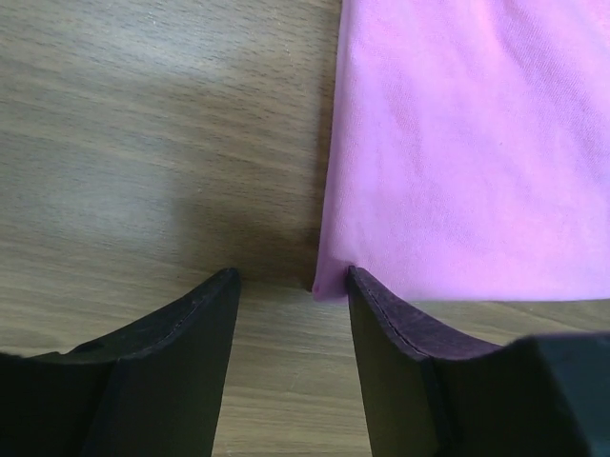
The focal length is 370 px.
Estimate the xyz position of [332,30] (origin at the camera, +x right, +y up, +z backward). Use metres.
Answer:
(0.008, 0.070, -0.128)

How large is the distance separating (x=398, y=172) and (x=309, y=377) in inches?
4.08

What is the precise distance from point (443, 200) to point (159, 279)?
0.12 metres

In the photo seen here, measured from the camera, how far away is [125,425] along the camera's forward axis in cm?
6.0

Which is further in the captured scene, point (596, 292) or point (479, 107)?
point (596, 292)

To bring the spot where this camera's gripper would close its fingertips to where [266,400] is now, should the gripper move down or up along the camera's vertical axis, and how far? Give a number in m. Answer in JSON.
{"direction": "down", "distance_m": 0.063}

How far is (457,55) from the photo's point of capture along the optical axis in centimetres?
13.3

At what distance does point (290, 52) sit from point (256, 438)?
0.17 metres

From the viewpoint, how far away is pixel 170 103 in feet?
0.42

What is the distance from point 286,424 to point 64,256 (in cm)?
12.7

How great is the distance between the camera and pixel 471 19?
0.13 meters

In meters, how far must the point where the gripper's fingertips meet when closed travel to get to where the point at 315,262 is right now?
0.01

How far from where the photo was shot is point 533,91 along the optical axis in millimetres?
142

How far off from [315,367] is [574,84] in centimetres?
16.0

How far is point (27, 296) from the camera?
5.55 inches

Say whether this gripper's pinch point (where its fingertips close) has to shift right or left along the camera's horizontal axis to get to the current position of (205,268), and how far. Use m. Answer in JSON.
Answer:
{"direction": "left", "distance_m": 0.035}

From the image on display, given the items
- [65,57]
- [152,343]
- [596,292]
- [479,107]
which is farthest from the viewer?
[596,292]

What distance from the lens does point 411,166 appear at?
14.5cm

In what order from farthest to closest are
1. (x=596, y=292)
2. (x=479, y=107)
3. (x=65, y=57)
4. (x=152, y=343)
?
(x=596, y=292), (x=479, y=107), (x=65, y=57), (x=152, y=343)

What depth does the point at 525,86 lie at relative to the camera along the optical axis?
141mm

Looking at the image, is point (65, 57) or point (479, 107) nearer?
point (65, 57)

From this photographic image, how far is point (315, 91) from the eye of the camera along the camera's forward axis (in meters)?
0.13

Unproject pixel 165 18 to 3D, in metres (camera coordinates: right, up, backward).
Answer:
(-0.046, 0.069, -0.118)

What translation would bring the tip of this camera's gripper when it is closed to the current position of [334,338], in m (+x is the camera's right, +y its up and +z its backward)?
(0.018, -0.032, -0.022)

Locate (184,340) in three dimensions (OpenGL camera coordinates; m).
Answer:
(-0.028, -0.024, -0.083)

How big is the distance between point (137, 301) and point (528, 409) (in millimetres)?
146

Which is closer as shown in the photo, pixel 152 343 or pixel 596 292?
pixel 152 343
